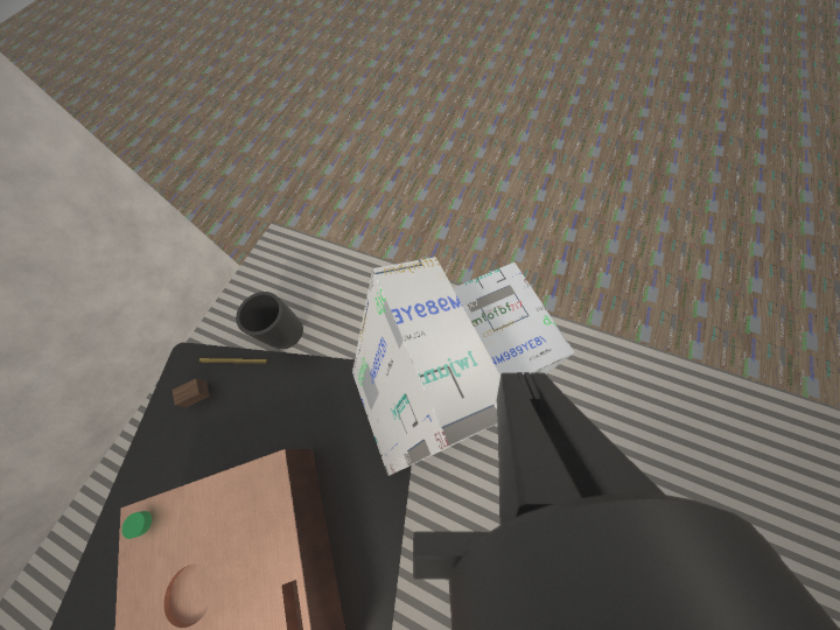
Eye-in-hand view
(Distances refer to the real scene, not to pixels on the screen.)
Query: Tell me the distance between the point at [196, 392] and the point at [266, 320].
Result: ~10.5 centimeters
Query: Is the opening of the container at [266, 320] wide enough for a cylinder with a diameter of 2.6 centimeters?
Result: yep
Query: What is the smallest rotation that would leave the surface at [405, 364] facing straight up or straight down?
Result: ~69°
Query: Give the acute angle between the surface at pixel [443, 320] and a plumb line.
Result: ~70°
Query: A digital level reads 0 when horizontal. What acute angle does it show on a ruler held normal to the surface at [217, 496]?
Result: ~90°
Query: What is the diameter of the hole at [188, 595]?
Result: ~3.8 centimeters
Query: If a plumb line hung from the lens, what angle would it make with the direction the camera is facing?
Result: ~24°
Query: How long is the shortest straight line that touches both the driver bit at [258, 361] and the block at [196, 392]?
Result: ~2.2 centimeters
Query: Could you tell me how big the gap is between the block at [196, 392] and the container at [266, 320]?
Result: ~8.0 centimeters
